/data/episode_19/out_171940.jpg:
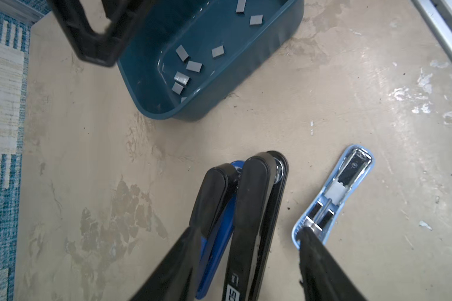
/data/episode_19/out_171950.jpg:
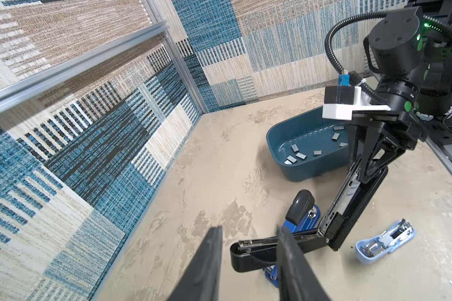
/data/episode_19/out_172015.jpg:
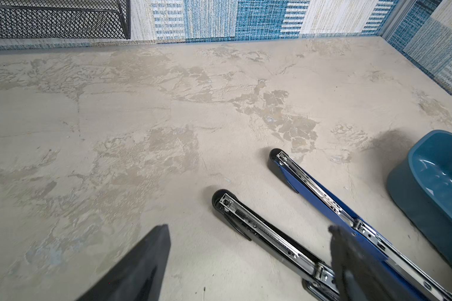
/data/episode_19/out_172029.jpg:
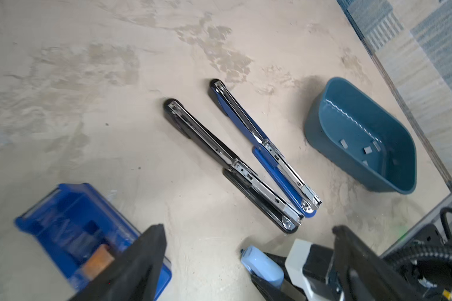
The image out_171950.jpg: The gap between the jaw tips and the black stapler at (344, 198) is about 263 mm.
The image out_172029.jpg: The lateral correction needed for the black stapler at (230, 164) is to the left.
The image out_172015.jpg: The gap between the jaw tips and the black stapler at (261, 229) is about 155 mm.
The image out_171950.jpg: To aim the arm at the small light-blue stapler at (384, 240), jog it 217 mm right and 206 mm down.
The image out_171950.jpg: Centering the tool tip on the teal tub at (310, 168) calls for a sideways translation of 141 mm right.
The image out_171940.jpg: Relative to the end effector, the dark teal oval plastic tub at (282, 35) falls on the right.
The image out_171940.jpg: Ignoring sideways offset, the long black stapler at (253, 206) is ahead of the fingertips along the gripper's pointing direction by 64 mm.
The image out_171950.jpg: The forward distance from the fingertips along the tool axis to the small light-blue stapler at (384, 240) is 139 mm.
